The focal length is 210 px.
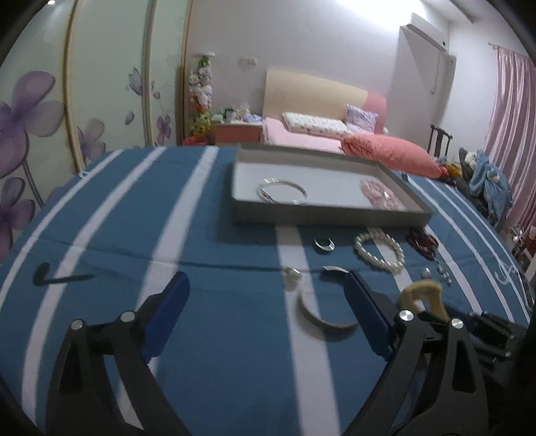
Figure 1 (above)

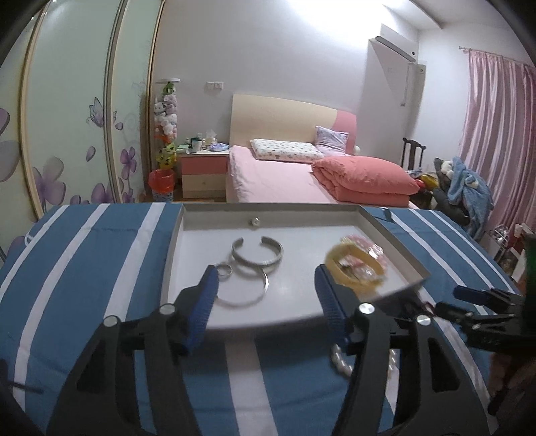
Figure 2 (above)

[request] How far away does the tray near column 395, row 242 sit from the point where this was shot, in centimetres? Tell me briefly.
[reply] Its depth is about 28.4 cm.
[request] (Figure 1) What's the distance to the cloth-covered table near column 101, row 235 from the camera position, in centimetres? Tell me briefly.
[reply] 19.2 cm, roughly.
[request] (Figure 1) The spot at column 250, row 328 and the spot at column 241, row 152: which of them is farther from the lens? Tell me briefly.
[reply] I think the spot at column 241, row 152.
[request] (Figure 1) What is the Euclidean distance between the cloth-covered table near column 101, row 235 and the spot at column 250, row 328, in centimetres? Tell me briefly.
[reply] ~20.7 cm
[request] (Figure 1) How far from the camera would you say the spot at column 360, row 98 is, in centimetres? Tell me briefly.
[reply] It's about 187.4 cm away.
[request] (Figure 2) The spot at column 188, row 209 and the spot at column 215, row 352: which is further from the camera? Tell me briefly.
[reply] My answer is the spot at column 188, row 209.
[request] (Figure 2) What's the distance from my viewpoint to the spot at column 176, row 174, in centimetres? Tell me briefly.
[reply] The depth is 187.1 cm.
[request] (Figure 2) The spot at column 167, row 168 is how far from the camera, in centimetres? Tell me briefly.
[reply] Somewhere near 180.6 cm.
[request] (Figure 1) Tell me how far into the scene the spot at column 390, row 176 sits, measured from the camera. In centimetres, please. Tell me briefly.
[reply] 38.0 cm.
